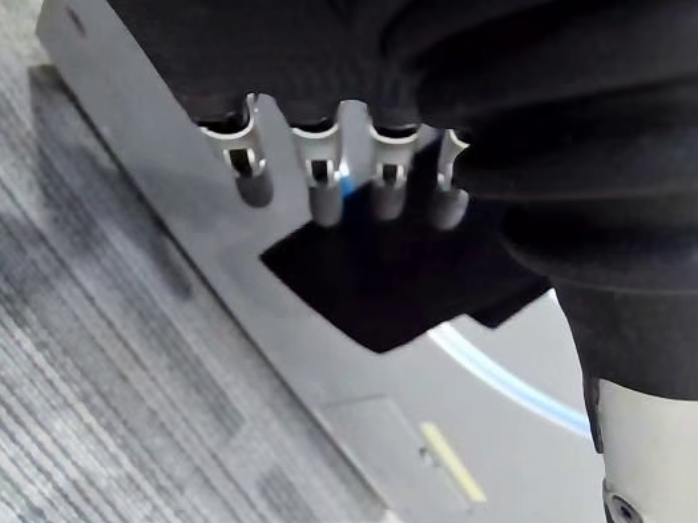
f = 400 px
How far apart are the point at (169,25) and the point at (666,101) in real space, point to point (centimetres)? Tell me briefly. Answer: From the point at (169,25) to the point at (666,101) it is 7.6 centimetres.
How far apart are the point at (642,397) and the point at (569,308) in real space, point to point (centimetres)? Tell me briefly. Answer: From the point at (642,397) to the point at (569,308) it is 2.0 centimetres.
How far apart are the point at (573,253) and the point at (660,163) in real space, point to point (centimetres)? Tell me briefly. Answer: From the point at (573,253) to the point at (660,163) it is 1.9 centimetres.
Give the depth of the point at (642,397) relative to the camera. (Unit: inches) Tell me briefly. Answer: Along the camera's viewing axis, the point at (642,397) is 2.8 inches out.
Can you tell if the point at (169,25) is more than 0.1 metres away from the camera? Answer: no
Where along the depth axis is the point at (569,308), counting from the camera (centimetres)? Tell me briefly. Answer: The depth of the point at (569,308) is 7.6 centimetres.
